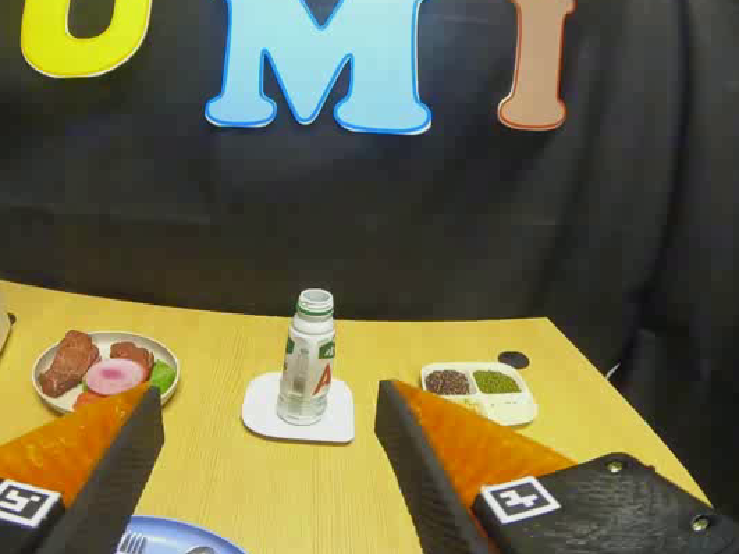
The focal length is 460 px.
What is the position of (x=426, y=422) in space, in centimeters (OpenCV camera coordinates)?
(1.8, 4.8, 12.4)

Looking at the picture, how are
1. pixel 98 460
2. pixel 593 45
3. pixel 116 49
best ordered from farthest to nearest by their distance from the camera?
pixel 593 45, pixel 116 49, pixel 98 460

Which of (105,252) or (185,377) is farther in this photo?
(105,252)

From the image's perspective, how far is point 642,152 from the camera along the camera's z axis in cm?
73.5

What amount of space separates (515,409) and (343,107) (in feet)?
1.873

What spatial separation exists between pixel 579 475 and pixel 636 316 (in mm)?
966

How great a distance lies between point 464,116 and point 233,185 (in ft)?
1.318

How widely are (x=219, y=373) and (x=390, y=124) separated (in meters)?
0.505

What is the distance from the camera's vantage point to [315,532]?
387 millimetres

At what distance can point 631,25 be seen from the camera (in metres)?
0.630

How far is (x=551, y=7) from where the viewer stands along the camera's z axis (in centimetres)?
61.3

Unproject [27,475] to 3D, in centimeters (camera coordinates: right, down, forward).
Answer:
(-7.0, 5.6, 7.1)

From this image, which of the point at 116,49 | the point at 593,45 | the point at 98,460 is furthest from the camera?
the point at 593,45

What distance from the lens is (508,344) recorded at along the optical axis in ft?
2.580

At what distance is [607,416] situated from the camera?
591mm

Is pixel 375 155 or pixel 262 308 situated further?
pixel 262 308

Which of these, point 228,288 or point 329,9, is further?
point 228,288

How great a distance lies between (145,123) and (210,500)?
64.2cm

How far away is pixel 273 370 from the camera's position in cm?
64.5

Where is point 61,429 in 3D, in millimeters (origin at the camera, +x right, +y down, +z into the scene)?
(-77, 51, 96)

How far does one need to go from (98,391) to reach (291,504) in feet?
0.925

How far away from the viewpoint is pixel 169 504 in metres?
0.379

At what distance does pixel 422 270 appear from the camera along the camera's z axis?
2.639 ft
